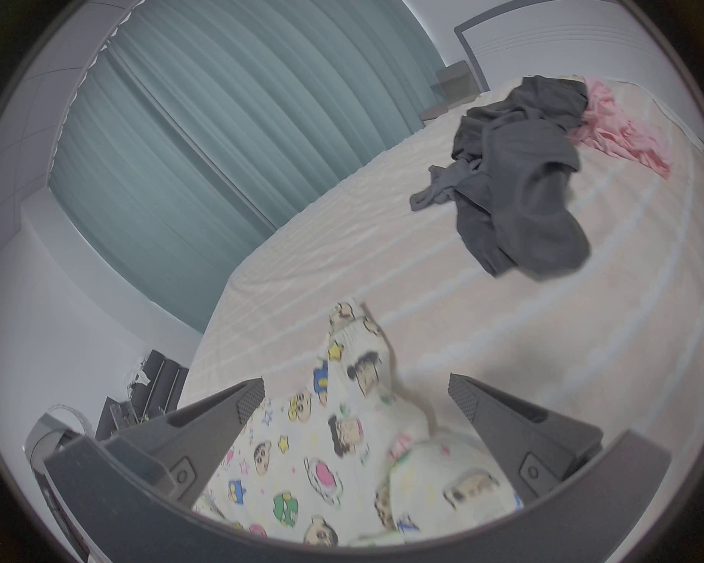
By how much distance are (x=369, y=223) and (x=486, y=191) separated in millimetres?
270

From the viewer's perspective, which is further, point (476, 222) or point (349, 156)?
point (349, 156)

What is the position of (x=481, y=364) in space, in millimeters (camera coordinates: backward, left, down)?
(-153, -120, 77)

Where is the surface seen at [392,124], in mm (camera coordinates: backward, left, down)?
(-1080, -269, -1053)

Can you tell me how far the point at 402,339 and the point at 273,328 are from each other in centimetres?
30.5

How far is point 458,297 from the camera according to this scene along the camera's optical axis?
0.691 feet

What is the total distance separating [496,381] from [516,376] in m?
0.018

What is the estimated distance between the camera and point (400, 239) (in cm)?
34.7

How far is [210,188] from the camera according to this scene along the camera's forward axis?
1106mm

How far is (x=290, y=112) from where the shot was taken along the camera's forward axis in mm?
935

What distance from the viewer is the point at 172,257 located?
1353 mm

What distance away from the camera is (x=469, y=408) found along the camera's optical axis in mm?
71

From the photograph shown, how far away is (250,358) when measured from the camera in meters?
0.390

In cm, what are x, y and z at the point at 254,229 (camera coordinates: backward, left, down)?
(-136.1, 73.7, -39.6)

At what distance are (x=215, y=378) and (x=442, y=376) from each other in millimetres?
565

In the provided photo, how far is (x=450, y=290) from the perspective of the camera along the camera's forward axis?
0.223 m

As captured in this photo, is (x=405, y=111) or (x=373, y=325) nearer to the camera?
(x=373, y=325)

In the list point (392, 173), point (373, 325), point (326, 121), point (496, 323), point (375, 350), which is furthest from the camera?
point (326, 121)

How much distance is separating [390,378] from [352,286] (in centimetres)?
18.3

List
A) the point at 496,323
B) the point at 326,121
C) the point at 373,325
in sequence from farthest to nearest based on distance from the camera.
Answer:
the point at 326,121, the point at 373,325, the point at 496,323

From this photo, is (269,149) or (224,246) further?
(224,246)

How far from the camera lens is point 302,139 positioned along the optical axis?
1.056 metres

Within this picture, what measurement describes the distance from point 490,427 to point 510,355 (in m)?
0.124
